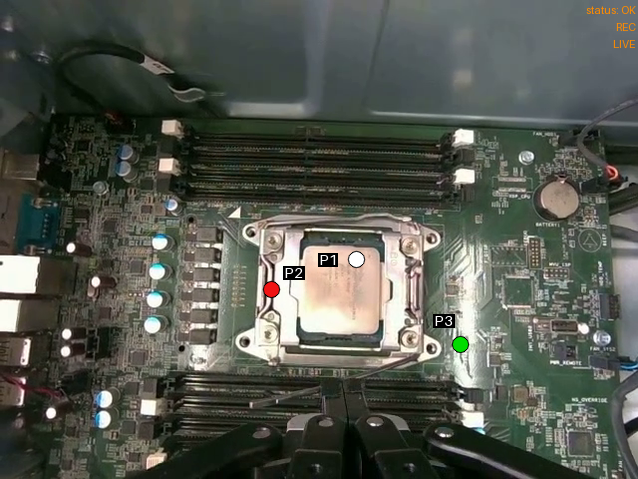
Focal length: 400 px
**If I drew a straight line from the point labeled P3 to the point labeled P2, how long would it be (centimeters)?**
9.9 centimetres

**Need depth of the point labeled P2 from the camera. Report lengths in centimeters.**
19.8 centimetres

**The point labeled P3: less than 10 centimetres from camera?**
no

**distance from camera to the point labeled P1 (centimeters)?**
19.7 centimetres

